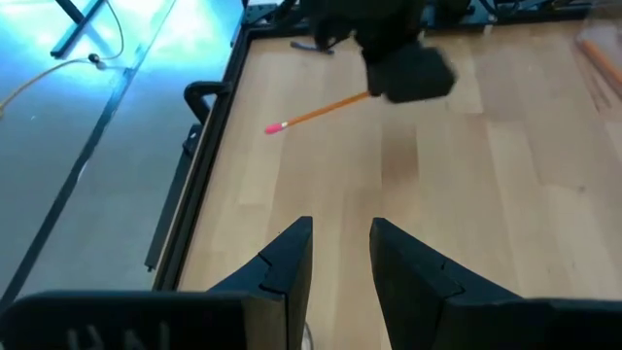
Report the depth value at the spot at (93, 68).
A) 14.5 feet
B) 1.7 feet
C) 7.1 feet
D) 3.5 feet
Answer:
C)
Need depth of the spot at (71, 226) from the camera.
A) 2.5 feet
B) 5.0 feet
Answer:
B)
Compute the depth of the spot at (387, 207) in camera coordinates.
A) 6.0 feet
B) 1.3 feet
C) 2.8 feet
D) 13.1 feet
Answer:
B)
